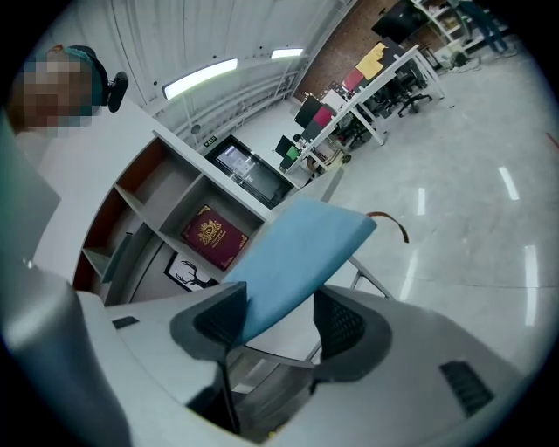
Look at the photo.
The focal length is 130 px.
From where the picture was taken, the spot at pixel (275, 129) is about 346.2 centimetres away.
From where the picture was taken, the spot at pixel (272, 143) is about 339.2 centimetres away.
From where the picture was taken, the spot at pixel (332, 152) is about 237.5 centimetres away.
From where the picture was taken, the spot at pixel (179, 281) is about 42.6 centimetres away.
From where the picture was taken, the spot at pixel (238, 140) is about 311.8 centimetres away.
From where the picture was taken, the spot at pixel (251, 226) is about 55.2 centimetres away.
